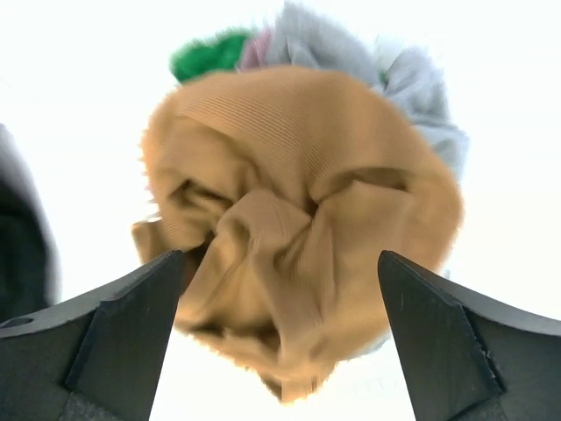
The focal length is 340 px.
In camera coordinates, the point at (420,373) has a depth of 10.6 centimetres.
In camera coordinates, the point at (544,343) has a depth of 5.6 centimetres.
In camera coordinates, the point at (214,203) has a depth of 19.9 centimetres.
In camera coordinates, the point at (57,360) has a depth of 6.7 centimetres.
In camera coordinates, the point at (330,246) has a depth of 18.8 centimetres.
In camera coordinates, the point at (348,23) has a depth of 31.0 centimetres.
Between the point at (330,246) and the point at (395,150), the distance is 6.2 centimetres.
